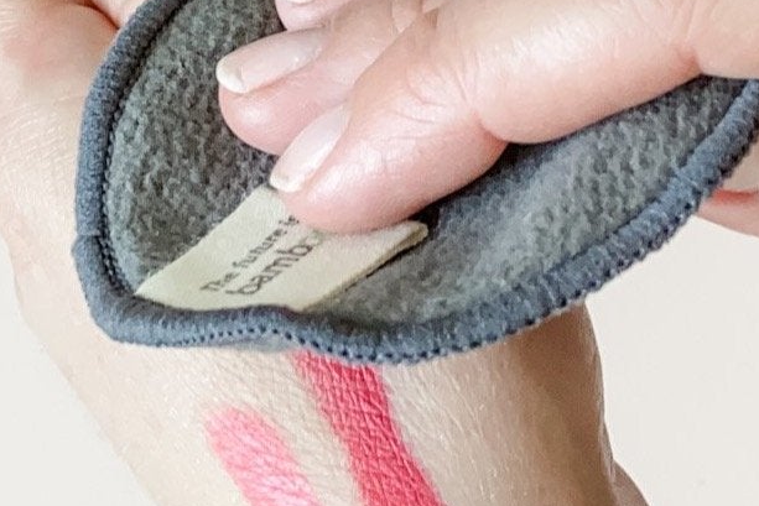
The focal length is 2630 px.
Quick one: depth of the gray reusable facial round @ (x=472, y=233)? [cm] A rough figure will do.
about 28 cm
